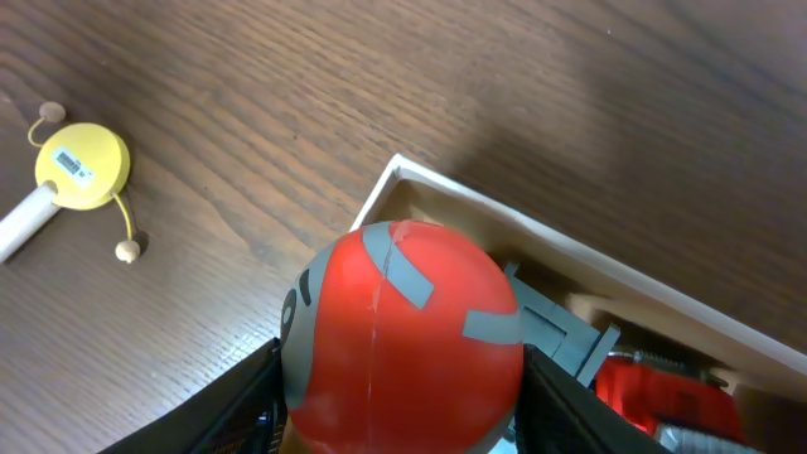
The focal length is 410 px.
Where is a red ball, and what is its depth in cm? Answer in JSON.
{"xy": [401, 355], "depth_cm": 7.7}
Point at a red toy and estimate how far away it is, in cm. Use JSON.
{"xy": [653, 396], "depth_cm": 15.8}
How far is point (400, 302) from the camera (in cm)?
8.0
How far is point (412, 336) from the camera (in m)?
0.077
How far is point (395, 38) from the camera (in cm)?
23.5
